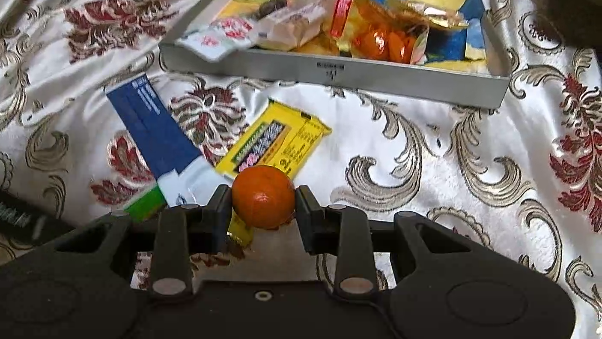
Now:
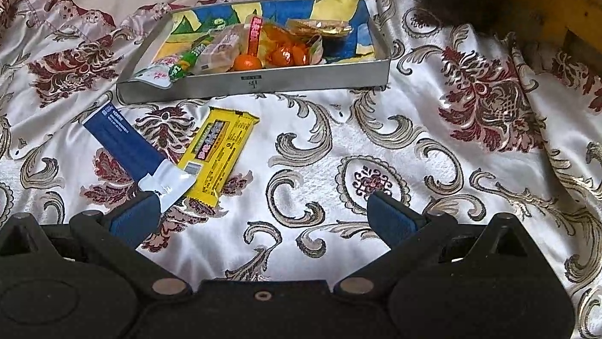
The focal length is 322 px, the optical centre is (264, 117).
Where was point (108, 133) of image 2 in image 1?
[134, 112]
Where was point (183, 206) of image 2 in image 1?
hidden
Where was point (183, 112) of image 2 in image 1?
[234, 98]
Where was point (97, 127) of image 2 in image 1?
[123, 102]
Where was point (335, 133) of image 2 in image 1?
[426, 169]
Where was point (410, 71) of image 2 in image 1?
[523, 94]
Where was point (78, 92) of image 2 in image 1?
[115, 50]
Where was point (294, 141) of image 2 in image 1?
[372, 170]
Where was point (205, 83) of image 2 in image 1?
[269, 63]
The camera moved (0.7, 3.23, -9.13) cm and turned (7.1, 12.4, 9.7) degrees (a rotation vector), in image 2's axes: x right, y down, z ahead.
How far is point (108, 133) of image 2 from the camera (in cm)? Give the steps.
In image 1: (134, 112)
Lens distortion: too large to triangulate
Depth ≈ 32.0 cm
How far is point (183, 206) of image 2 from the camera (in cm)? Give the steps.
In image 1: hidden, so can't triangulate
Depth ≈ 26.6 cm
